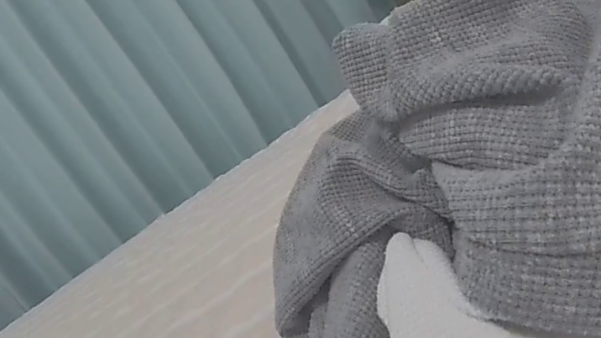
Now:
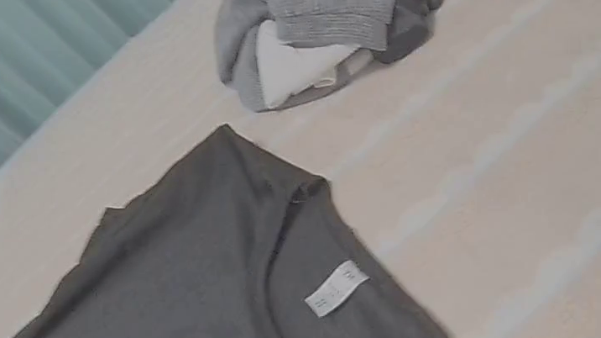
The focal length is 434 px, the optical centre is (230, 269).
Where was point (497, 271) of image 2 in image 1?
out of view
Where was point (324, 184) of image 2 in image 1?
out of view
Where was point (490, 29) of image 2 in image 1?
out of view
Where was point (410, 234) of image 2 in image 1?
out of view
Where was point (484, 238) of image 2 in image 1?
out of view
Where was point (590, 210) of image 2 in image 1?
out of view
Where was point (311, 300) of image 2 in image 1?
out of view
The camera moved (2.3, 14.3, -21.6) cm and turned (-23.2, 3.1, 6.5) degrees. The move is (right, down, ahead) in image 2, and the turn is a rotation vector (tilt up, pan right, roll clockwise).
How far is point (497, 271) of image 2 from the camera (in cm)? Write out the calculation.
Same point in image 1: out of view, so can't triangulate
Depth by eye ≈ 17.8 cm
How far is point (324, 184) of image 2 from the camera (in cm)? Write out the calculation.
Same point in image 1: out of view, so can't triangulate
Depth by eye ≈ 27.7 cm
